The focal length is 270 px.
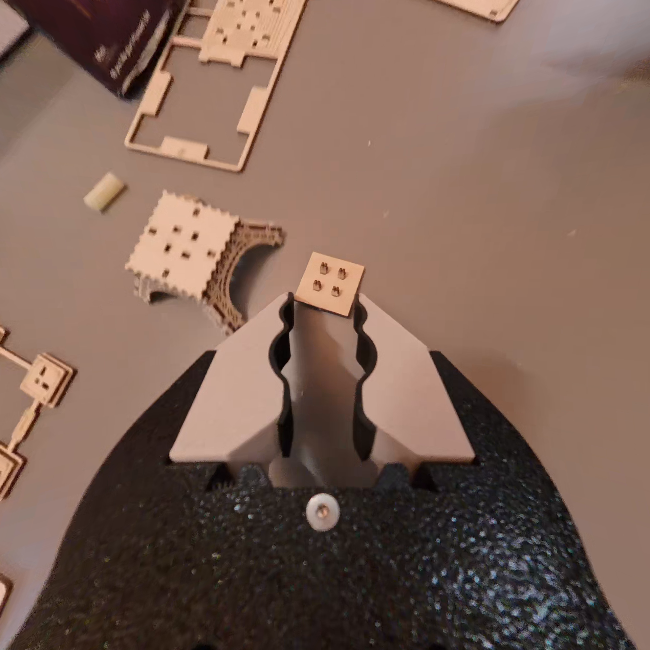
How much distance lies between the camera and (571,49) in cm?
16.4

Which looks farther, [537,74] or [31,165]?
[31,165]

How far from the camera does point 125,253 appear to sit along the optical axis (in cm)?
17.9

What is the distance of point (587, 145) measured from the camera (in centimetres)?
15.5

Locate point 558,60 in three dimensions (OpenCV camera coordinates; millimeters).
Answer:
(141, -160, 164)

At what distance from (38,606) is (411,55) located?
27.9 cm

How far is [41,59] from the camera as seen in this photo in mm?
213

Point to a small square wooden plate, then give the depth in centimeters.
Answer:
[330, 283], 15.5 centimeters

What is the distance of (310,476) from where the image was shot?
146mm

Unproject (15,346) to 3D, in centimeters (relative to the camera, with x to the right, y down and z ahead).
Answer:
(-20.0, 1.4, 17.7)

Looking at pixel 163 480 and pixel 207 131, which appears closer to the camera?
pixel 163 480

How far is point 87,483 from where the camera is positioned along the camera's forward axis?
0.158m

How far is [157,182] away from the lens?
0.184 meters

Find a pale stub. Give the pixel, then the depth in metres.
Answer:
(104, 191), 0.179 metres

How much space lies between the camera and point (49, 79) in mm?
209

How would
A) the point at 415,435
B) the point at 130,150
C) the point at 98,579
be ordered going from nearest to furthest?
the point at 98,579 < the point at 415,435 < the point at 130,150

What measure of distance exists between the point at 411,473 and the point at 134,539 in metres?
0.057

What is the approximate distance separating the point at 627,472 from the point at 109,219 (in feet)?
1.071

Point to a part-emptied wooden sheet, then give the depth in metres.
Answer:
[197, 91], 0.192 metres

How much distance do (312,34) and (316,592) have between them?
28.2 cm
